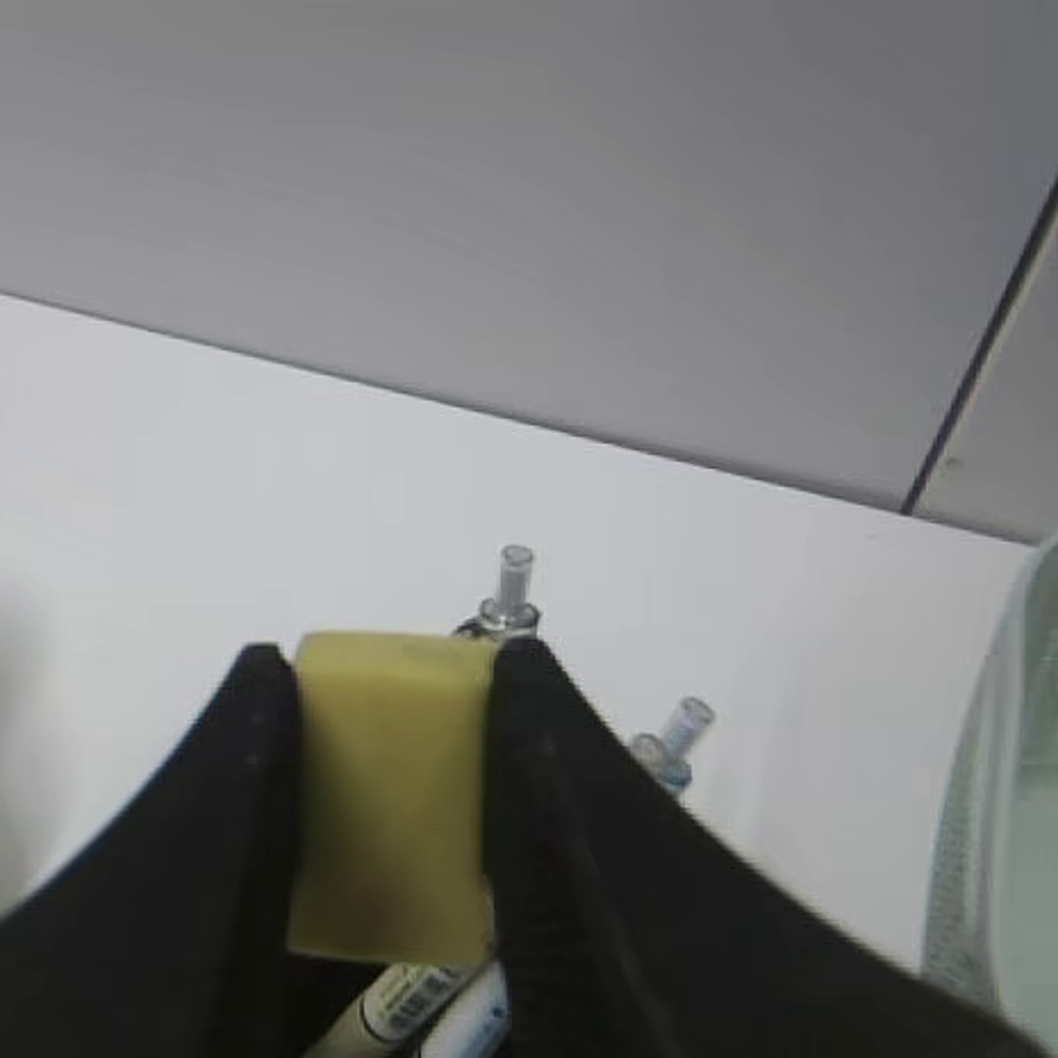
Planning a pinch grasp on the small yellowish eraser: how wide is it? To grasp the small yellowish eraser, the gripper must open about 1.7 centimetres.
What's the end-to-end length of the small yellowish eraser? Along its longest axis, the small yellowish eraser measures 3.1 centimetres.
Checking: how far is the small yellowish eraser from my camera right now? Measured from the camera, the small yellowish eraser is 10.7 centimetres away.
